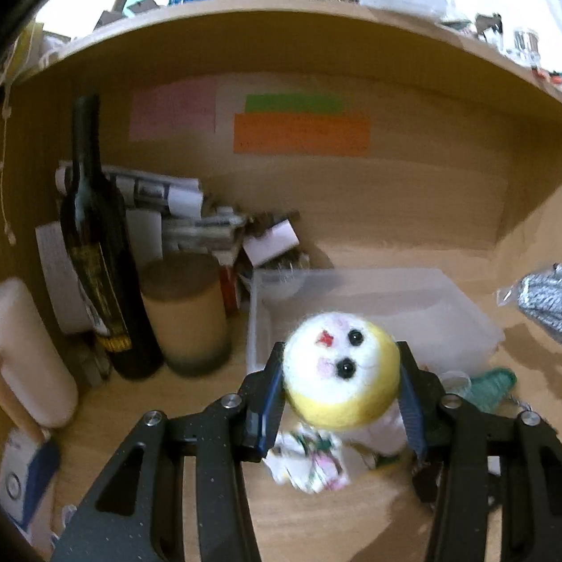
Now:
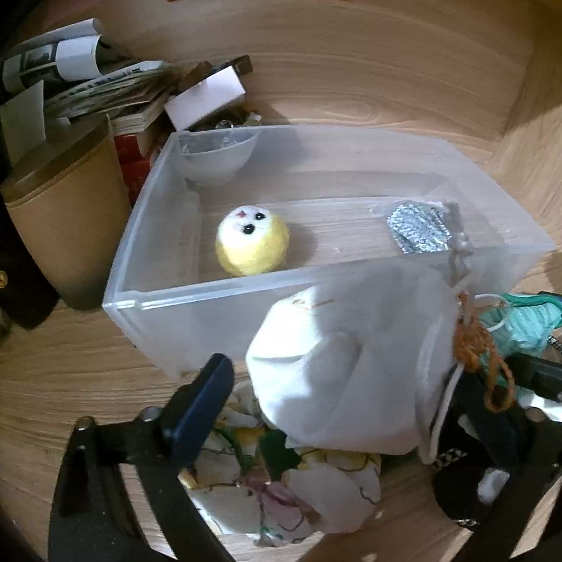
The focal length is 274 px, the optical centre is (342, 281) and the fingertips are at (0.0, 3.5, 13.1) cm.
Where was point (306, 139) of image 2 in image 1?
[338, 277]
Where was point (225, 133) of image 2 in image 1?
[287, 273]
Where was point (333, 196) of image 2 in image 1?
[356, 310]
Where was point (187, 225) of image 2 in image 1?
[265, 333]
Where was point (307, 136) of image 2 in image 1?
[338, 276]
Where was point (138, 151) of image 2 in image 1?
[227, 276]
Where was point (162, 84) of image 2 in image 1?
[241, 230]
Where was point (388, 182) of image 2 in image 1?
[394, 299]
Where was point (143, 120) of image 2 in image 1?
[231, 257]
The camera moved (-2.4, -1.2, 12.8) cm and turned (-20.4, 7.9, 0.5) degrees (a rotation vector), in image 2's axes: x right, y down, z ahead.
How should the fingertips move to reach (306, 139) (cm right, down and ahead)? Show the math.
Match in image 1: (338, 277)
Lens distortion: too large to triangulate
Estimated depth ≈ 19.6 cm
Right of the camera ≈ -2.9 cm
Down from the camera ≈ -11.4 cm
Offset = (right, down, depth) − fingertips = (-2.9, -11.4, 19.6) − (0.0, 3.5, 13.1) = (-2.9, -14.9, 6.5) cm
Between the fingers? no
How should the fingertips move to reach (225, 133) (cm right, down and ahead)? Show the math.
Match in image 1: (287, 273)
Lens distortion: too large to triangulate
Estimated depth ≈ 16.9 cm
Right of the camera ≈ -8.7 cm
Down from the camera ≈ -11.1 cm
Offset = (right, down, depth) − fingertips = (-8.7, -11.1, 16.9) − (0.0, 3.5, 13.1) = (-8.7, -14.6, 3.8) cm
Between the fingers? no
